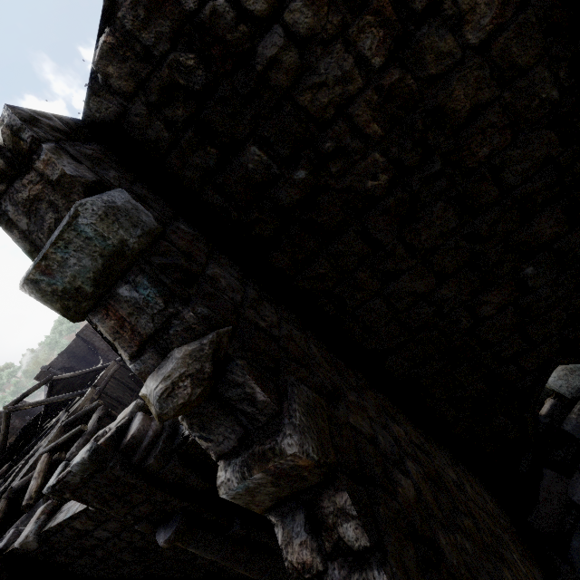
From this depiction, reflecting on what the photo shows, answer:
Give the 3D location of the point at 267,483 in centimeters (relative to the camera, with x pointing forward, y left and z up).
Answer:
(206, 16, -137)

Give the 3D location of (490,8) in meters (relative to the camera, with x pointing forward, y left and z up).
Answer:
(2.52, -1.75, 2.45)

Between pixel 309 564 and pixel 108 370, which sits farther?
pixel 108 370

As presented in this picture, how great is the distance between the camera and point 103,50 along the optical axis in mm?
2557

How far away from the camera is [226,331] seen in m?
2.12

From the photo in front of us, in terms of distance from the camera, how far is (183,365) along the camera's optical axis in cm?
194

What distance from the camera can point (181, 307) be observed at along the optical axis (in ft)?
6.79

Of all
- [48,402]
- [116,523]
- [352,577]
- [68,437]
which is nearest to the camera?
[352,577]

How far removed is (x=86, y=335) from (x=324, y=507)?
38.8 metres

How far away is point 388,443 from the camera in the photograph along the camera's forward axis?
3.15 metres

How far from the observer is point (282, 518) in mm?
2250

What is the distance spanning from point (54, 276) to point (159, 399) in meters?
1.13

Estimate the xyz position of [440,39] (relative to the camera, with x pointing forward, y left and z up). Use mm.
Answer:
(2605, -1356, 2251)

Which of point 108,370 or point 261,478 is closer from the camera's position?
point 261,478

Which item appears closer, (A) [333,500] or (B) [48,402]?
(A) [333,500]

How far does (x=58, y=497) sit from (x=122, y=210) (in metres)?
5.68

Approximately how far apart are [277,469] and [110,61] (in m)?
3.67

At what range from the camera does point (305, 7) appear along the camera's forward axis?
8.13 feet

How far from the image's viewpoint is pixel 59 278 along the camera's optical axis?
6.67ft

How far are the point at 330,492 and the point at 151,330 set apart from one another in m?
1.75

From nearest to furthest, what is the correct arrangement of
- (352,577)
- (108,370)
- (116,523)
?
(352,577)
(116,523)
(108,370)

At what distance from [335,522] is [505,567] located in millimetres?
2956

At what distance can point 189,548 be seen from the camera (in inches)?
213
